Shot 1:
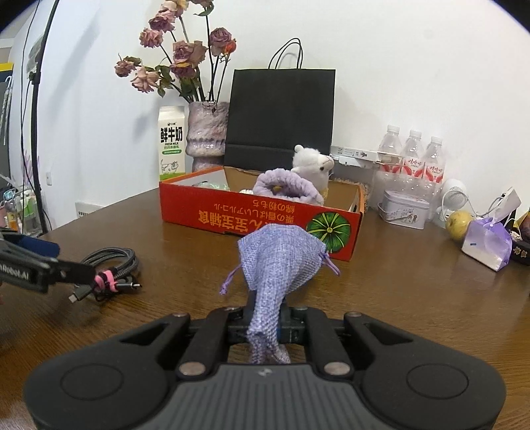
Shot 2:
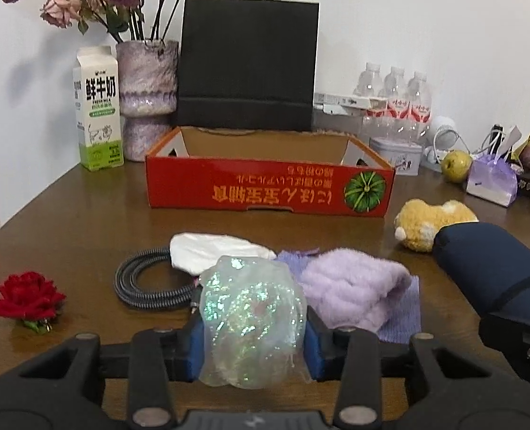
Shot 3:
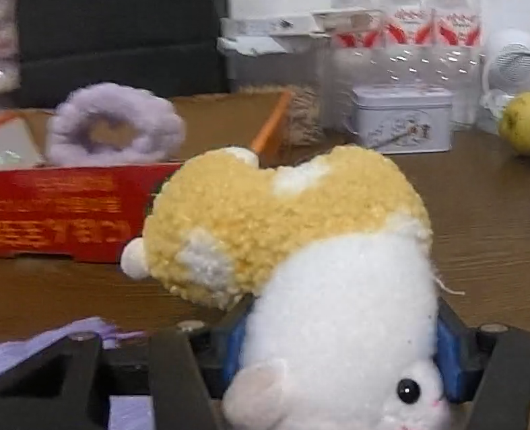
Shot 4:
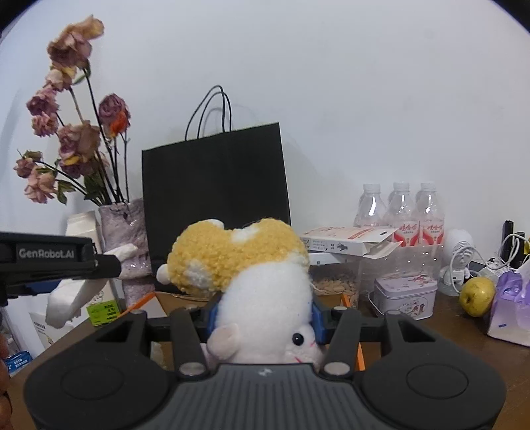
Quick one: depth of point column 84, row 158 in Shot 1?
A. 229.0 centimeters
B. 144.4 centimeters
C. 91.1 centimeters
C
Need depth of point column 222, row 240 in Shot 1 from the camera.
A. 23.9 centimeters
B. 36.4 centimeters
B
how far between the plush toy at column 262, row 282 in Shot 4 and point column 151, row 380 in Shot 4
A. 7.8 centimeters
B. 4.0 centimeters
A
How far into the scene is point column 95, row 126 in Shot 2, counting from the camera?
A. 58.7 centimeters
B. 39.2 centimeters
A
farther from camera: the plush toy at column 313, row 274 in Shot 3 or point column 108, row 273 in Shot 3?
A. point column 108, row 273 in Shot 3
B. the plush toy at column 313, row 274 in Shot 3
A
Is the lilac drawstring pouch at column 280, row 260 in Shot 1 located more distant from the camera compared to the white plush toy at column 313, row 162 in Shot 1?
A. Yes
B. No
B
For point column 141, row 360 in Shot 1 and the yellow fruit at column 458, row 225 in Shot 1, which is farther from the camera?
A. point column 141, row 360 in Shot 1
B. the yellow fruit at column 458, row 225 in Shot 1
B
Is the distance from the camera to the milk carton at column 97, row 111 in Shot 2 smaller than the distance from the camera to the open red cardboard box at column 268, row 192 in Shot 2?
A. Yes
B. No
B
